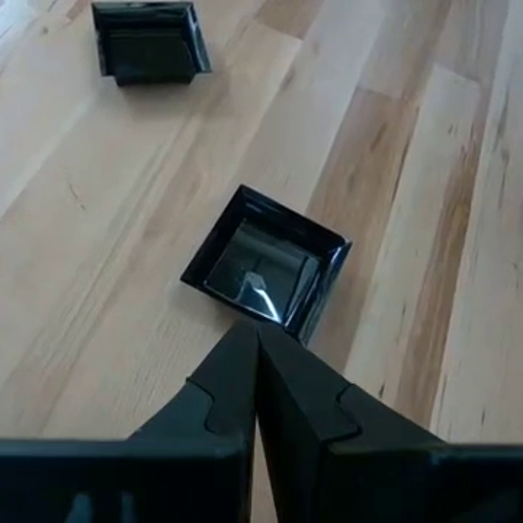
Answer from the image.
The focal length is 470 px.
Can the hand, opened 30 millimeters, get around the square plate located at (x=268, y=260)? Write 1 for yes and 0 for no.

0

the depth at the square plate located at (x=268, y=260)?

roughly 230 millimeters

